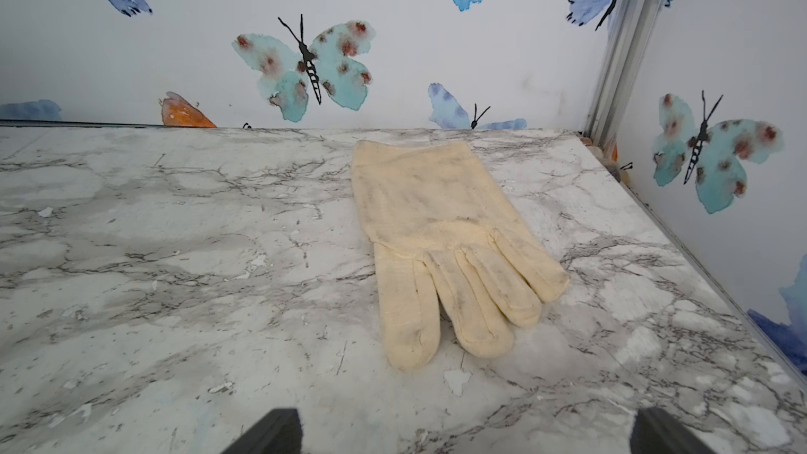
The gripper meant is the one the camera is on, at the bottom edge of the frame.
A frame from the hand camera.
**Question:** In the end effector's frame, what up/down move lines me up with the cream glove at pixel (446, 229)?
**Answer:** 1.5 inches down

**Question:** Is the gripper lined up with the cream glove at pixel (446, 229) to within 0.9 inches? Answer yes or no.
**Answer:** no

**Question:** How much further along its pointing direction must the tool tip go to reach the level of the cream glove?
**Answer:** 7.4 inches

